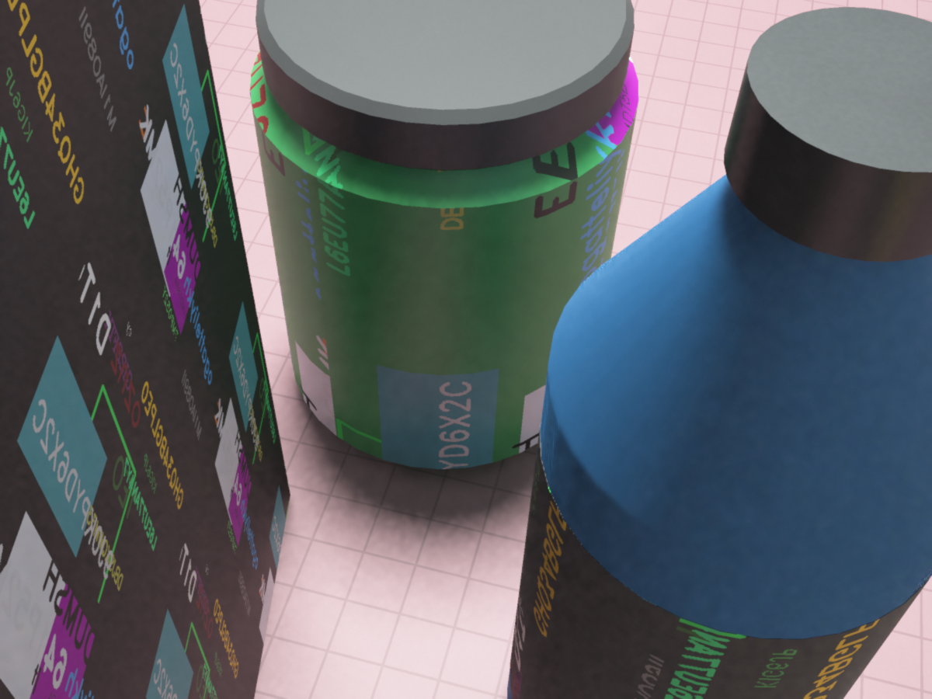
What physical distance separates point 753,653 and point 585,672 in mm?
37

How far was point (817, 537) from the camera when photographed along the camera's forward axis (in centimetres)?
13.9

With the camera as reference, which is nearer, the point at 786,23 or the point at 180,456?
the point at 786,23

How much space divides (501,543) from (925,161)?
7.34 inches

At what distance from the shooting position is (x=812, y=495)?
137 millimetres

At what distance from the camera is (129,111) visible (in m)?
0.14

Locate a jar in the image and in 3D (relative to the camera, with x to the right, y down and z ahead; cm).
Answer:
(438, 205), at (-0.5, -2.9, 21.8)

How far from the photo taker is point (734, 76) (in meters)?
0.41

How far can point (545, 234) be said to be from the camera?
23.1 centimetres

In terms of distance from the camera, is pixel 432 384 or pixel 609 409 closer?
pixel 609 409

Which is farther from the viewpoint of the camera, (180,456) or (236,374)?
(236,374)

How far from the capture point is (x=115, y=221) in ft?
0.47

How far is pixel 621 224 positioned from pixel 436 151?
159 millimetres

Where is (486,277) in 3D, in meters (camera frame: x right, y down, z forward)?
(0.004, -0.015, 0.235)

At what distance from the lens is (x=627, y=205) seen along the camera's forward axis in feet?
1.20

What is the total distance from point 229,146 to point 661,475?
0.28 m

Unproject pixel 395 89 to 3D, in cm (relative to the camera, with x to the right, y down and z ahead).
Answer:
(-1.3, -5.0, 21.0)

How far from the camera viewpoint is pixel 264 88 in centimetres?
23.6
